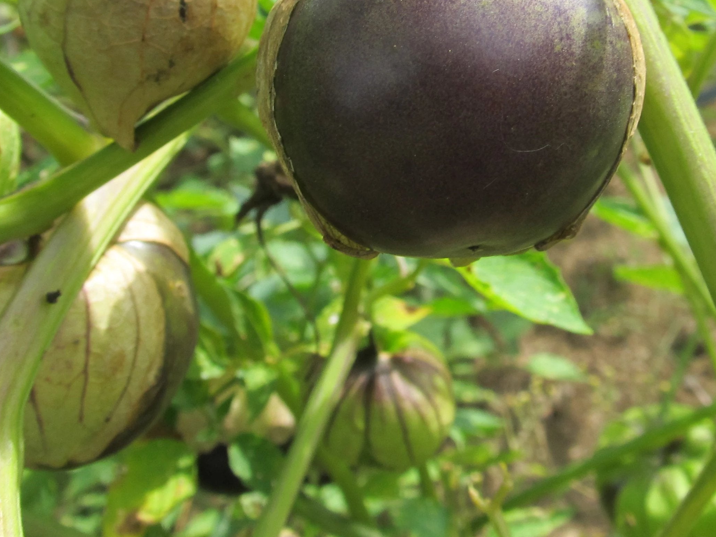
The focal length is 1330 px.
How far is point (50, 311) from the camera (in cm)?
21.9
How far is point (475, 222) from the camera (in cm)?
18.7
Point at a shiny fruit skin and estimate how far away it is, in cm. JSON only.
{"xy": [450, 91], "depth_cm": 18.4}
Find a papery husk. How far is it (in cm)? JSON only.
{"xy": [86, 347], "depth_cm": 23.9}
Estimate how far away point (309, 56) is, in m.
0.192
